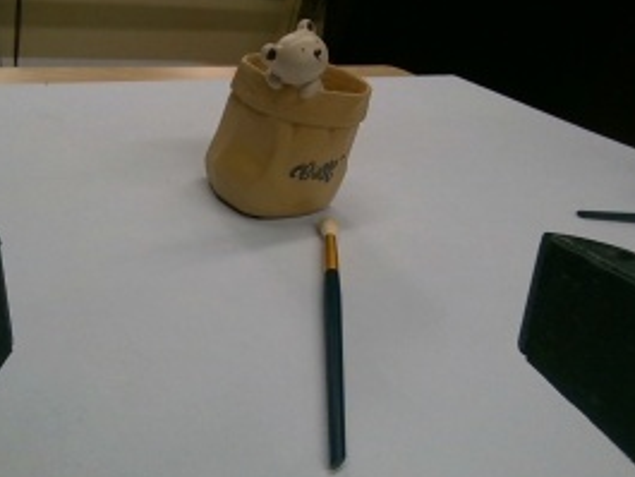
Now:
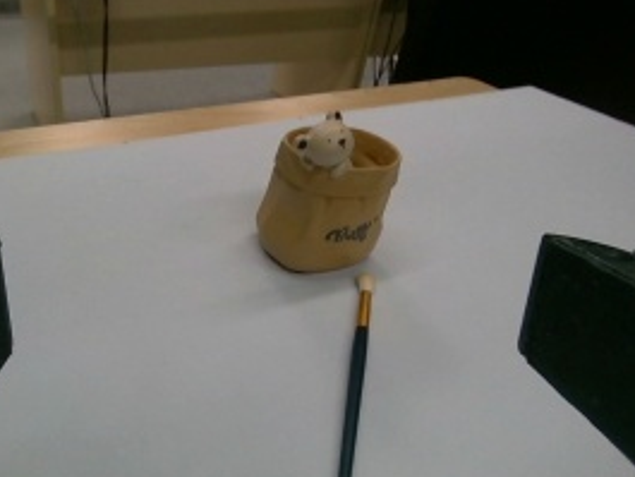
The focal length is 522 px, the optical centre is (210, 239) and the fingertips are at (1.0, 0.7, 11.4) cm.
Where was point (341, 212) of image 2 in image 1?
[308, 143]
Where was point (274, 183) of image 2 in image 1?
[230, 112]
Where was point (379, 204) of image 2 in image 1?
[347, 141]
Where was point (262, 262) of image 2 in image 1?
[214, 206]
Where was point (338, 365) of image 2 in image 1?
[311, 315]
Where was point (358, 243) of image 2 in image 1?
[322, 184]
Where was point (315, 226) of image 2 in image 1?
[279, 160]
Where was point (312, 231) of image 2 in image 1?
[275, 166]
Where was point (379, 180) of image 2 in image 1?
[351, 110]
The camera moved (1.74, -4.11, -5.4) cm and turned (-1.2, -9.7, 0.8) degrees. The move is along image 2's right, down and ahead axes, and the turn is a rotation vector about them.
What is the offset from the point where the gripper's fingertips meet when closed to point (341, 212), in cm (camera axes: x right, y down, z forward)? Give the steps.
Same point in image 1: (308, 143)
Lens distortion: small
Corrected for the turn = (308, 143) rotated by (1.2, 9.7, -0.8) degrees = (403, 125)
Parallax in y = 125 - 212 = -87 px
Pixels from centre = 125 - 239 = -114 px
Depth = (focal length * move down - pixels from centre * move ahead) / parallax = (522 * (-4.11) - (-114) * (-5.4)) / (-87) = (-2145.42 - 615.6) / (-87) = -2761.02 / (-87) = 31.7 cm
Right of the camera = (x - centre x) * depth / focal length = (341 - 210) * 31.7 / 522 = 8.0 cm
Down from the camera = (y - centre y) * depth / focal length = (212 - 239) * 31.7 / 522 = -1.6 cm
Offset = (right, down, depth) - fingertips = (8.0, -1.6, 31.7) - (1.0, 0.7, 11.4) = (7.0, -2.3, 20.3) cm
Between the fingers? no
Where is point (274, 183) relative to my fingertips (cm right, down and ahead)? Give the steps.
Same point in image 1: (230, 112)
Lens distortion: small
Corrected for the turn = (230, 112) rotated by (1.2, 9.7, -0.8) degrees = (318, 97)
Parallax in y = 97 - 183 = -86 px
Pixels from centre = 97 - 239 = -142 px
Depth = (focal length * move down - pixels from centre * move ahead) / parallax = (522 * (-4.11) - (-142) * (-5.4)) / (-86) = (-2145.42 - 766.8) / (-86) = -2912.22 / (-86) = 33.9 cm
Right of the camera = (x - centre x) * depth / focal length = (274 - 210) * 33.9 / 522 = 4.2 cm
Down from the camera = (y - centre y) * depth / focal length = (183 - 239) * 33.9 / 522 = -3.6 cm
Offset = (right, down, depth) - fingertips = (4.2, -3.6, 33.9) - (1.0, 0.7, 11.4) = (3.2, -4.3, 22.5) cm
Between the fingers? no
